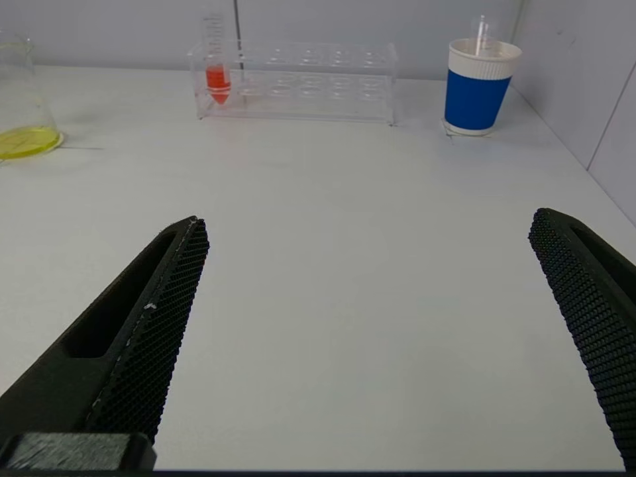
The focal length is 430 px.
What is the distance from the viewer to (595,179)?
1.396 ft

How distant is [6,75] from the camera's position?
0.404 m

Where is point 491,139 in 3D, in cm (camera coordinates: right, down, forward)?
(20.2, -11.5, 49.2)

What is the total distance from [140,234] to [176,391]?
0.154 m

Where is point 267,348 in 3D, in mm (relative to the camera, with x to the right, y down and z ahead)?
(-30, 66, 260)

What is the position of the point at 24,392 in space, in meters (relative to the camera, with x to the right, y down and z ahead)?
(-0.047, 0.025, 0.071)

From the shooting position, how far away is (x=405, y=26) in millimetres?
627

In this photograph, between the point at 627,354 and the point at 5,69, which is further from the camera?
the point at 5,69

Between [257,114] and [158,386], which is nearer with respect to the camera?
[158,386]

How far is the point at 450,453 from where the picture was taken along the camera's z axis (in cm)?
20.8

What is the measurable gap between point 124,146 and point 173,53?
0.278 metres

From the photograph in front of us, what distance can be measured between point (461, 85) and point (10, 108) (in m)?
0.452

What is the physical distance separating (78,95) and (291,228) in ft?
1.360

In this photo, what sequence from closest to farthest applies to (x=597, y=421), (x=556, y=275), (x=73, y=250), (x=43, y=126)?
(x=556, y=275)
(x=597, y=421)
(x=73, y=250)
(x=43, y=126)

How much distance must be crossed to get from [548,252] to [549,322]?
0.642 ft

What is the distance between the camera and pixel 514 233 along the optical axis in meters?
0.351

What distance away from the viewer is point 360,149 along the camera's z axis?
1.529 ft

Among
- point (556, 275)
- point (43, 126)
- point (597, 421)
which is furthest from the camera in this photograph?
point (43, 126)

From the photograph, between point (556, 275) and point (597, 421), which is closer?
point (556, 275)

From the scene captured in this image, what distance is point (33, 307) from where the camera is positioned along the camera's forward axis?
0.286 meters

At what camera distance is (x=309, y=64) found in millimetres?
666

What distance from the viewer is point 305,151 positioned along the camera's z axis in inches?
18.16

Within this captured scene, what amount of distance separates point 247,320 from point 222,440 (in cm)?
7.9
